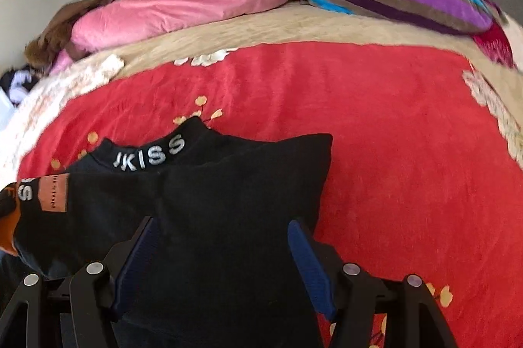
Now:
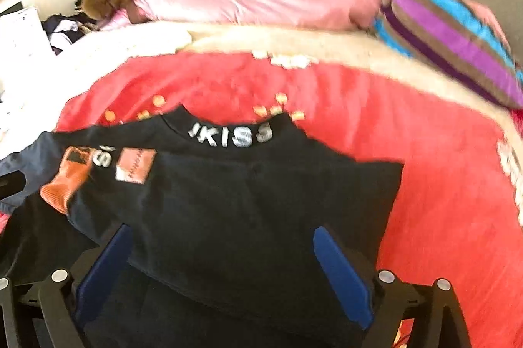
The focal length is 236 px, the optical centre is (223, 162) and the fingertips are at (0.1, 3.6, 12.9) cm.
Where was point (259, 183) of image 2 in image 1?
[168, 190]
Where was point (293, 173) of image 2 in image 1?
[202, 171]
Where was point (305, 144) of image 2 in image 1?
[219, 143]
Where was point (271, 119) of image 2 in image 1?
[182, 127]
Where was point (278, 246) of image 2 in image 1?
[195, 255]
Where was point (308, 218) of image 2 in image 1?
[227, 217]
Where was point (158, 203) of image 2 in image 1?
[84, 229]
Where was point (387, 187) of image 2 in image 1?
[317, 163]
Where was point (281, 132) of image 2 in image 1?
[193, 138]
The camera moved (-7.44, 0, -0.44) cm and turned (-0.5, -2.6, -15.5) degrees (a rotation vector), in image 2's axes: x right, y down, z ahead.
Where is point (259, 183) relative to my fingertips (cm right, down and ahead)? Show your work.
Match in image 1: (168, 190)
Lens distortion: small
With the camera's turn undone = (168, 190) rotated by (0.5, 2.6, 15.5) degrees = (174, 174)
Disparity in x = 174 - 259 = -85 px
Pixels from centre = 174 - 223 = -49 px
Depth = (focal length * move right - pixels from centre * move ahead) / disparity = (236 * (-7.44) - (-49) * (-0.44)) / (-85) = (-1755.84 - 21.56) / (-85) = -1777.4 / (-85) = 20.9 cm
Right of the camera = (x - centre x) * depth / focal length = (259 - 223) * 20.9 / 236 = 3.2 cm
Down from the camera = (y - centre y) * depth / focal length = (183 - 162) * 20.9 / 236 = 1.9 cm
Offset = (right, down, depth) - fingertips = (3.2, 1.9, 20.9) - (0.1, 3.6, 12.9) = (3.1, -1.7, 8.0) cm
Would the fingertips close on that exact spot? no
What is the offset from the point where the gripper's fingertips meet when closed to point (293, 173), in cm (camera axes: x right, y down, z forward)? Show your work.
Match in image 1: (202, 171)
Lens distortion: small
With the camera's turn undone = (202, 171) rotated by (0.5, 2.6, 15.5) degrees = (211, 164)
Disparity in x = 211 - 293 = -82 px
Pixels from centre = 211 - 223 = -12 px
Depth = (focal length * move right - pixels from centre * move ahead) / disparity = (236 * (-7.44) - (-12) * (-0.44)) / (-82) = (-1755.84 - 5.28) / (-82) = -1761.12 / (-82) = 21.5 cm
Right of the camera ~ 6.7 cm
Down from the camera ~ 1.1 cm
Offset = (right, down, depth) - fingertips = (6.7, 1.1, 21.5) - (0.1, 3.6, 12.9) = (6.6, -2.5, 8.6) cm
Would the fingertips close on that exact spot? no
